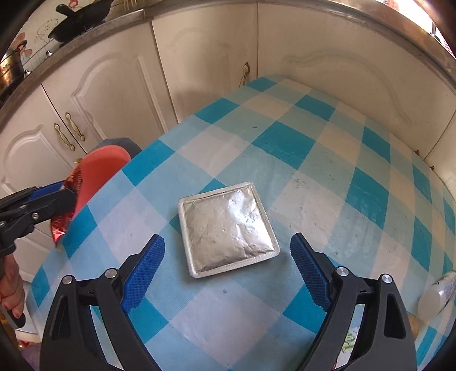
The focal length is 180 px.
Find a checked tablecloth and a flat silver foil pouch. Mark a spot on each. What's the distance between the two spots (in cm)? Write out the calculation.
Checked tablecloth: pixel (328, 160), depth ≈ 16.6 cm
Flat silver foil pouch: pixel (228, 228), depth ≈ 12.2 cm
Gap in the image plane ≈ 12.2 cm
Depth gap = 16.6 - 12.2 = 4.4 cm
Straight-line distance = √(gap in the image plane² + depth gap²) = √(12.2² + 4.4²) = 13.0 cm
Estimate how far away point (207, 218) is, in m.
0.127
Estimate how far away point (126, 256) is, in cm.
12.0
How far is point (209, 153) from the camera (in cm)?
17.4
